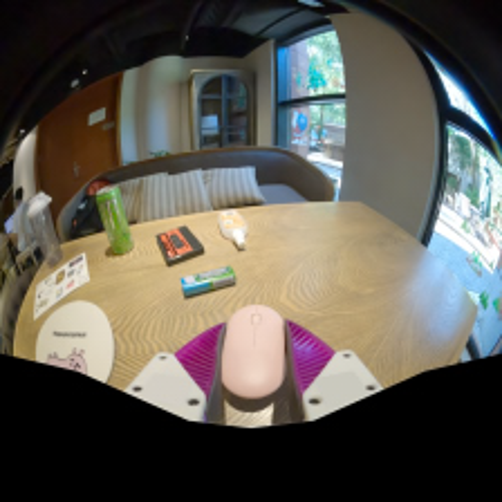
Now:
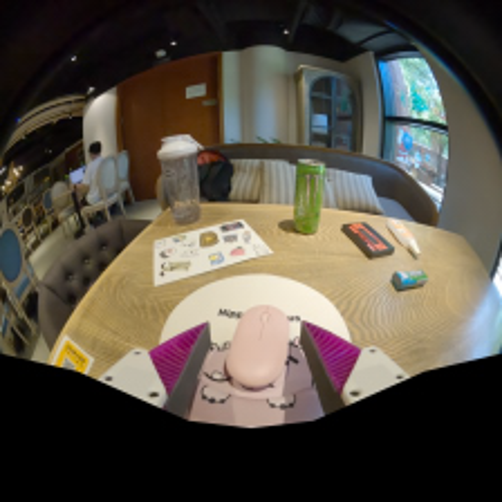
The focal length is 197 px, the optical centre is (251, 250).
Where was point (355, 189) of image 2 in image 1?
[231, 184]
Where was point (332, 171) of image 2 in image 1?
[210, 171]
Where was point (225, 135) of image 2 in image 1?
[122, 156]
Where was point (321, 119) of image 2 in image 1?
[211, 121]
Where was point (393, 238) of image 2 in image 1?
[218, 233]
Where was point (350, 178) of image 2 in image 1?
[228, 174]
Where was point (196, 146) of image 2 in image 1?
[45, 201]
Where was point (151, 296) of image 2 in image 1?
[33, 327]
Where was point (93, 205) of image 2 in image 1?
[22, 252]
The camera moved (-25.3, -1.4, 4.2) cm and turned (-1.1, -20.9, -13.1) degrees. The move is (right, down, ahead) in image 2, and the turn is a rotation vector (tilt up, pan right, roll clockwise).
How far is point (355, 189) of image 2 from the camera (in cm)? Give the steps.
In image 1: (231, 184)
Lens distortion: too large to triangulate
Estimated depth ≈ 106.0 cm
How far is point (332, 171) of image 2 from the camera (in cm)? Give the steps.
In image 1: (210, 171)
Lens distortion: too large to triangulate
Estimated depth ≈ 118.9 cm
